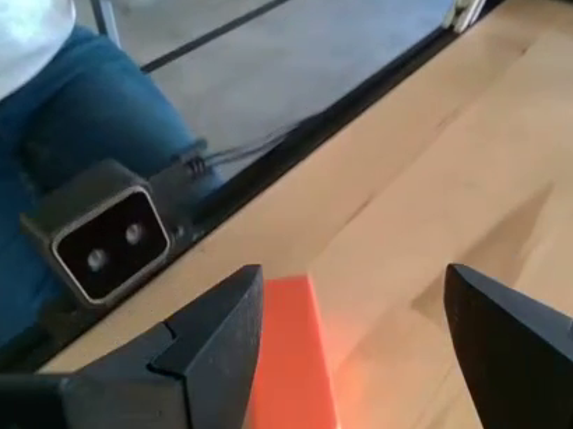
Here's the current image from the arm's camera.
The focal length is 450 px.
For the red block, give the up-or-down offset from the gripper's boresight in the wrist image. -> Around 6.1 cm down, I think.
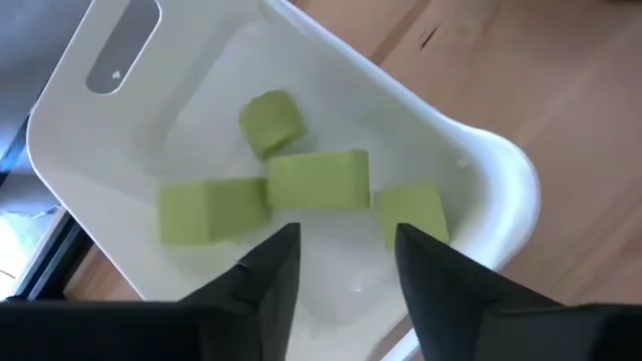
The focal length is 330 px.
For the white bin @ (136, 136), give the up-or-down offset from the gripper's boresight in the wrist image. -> Around 1.2 cm up, I think.
